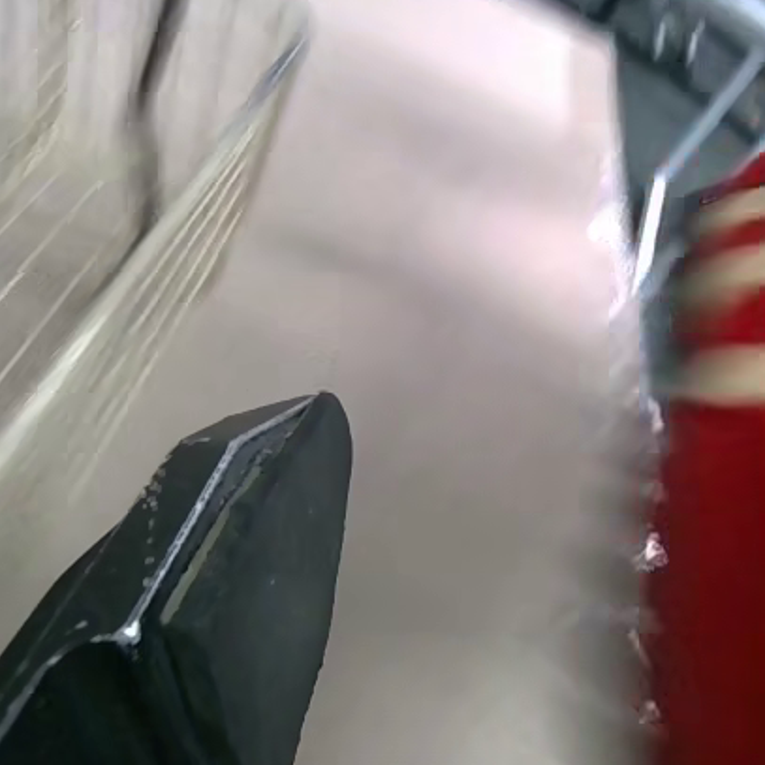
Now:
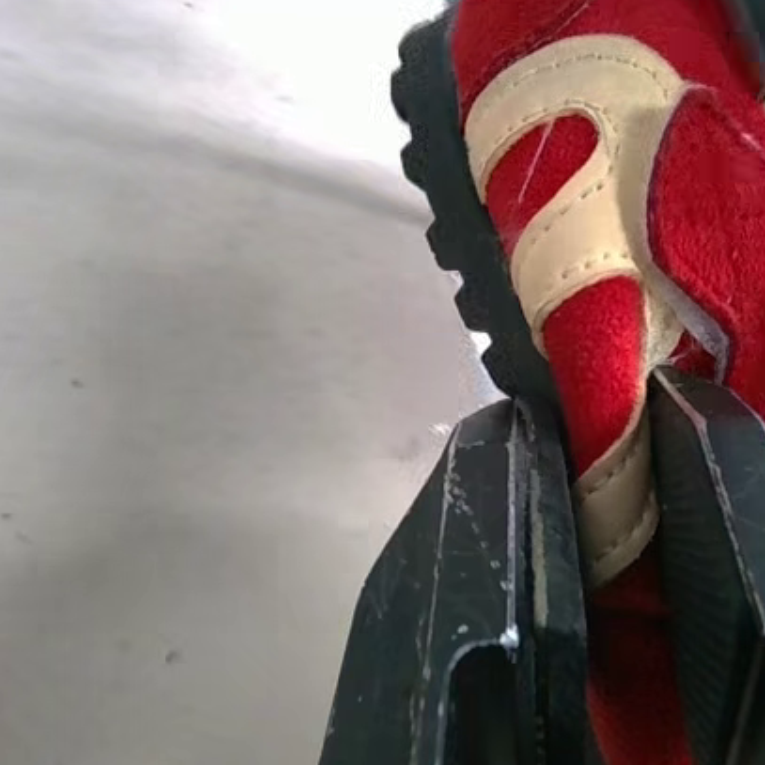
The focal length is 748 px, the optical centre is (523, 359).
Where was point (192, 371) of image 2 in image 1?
[373, 522]
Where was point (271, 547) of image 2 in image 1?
[408, 703]
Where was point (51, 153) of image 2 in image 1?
[304, 321]
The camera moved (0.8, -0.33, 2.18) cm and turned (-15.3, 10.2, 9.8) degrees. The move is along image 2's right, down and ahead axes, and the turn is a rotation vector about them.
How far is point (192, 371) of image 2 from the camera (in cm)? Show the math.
In image 1: (373, 522)
Lens distortion: small
Without the rotation = (373, 522) rotated by (15.3, -10.2, -9.8) degrees = (248, 358)
Parallax in x = 248 - 192 = 56 px
Pixels from centre = 248 - 523 = -275 px
Depth = (focal length × move right - pixels from centre × move ahead) / parallax = (748 × 0.8 - (-275) × 2.18) / 56 = (598.4 - (-599.5)) / 56 = 1197.9 / 56 = 21.4 cm
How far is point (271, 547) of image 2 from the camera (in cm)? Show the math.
In image 1: (408, 703)
Lens distortion: small
Without the rotation = (408, 703) rotated by (15.3, -10.2, -9.8) degrees = (324, 515)
Parallax in x = 324 - 271 = 53 px
Pixels from centre = 324 - 523 = -199 px
Depth = (focal length × move right - pixels from centre × move ahead) / parallax = (748 × 0.8 - (-199) × 2.18) / 53 = (598.4 - (-433.82)) / 53 = 1032.22 / 53 = 19.5 cm
